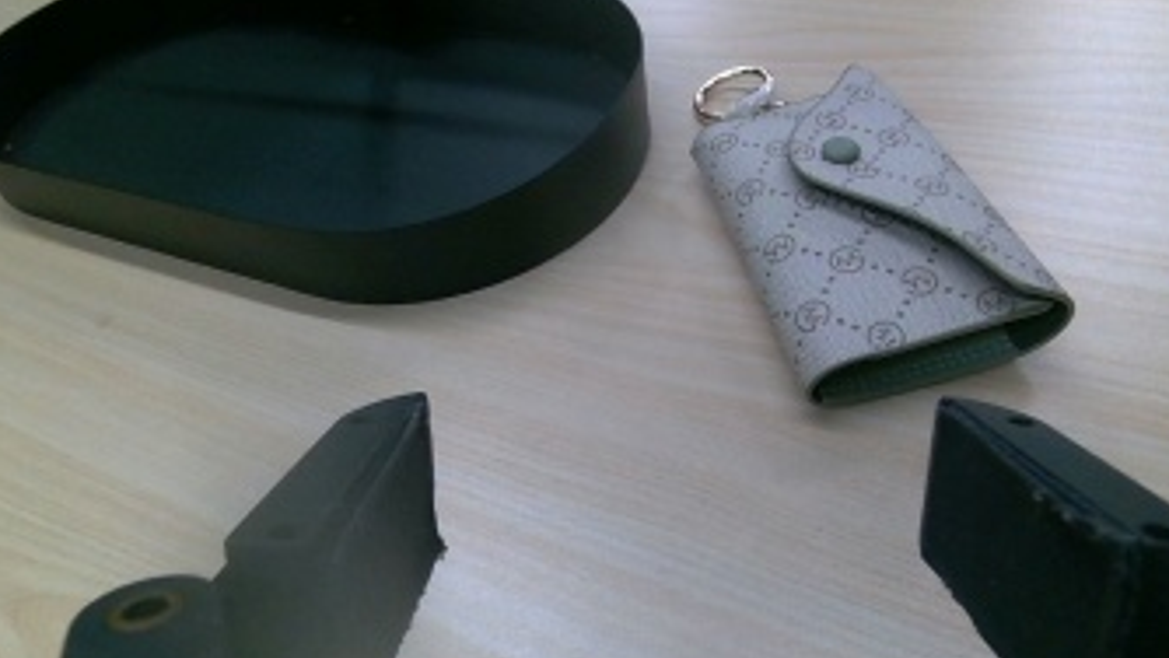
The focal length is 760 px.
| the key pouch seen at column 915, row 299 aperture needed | 59 millimeters. |
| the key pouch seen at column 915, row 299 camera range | 178 millimeters. |
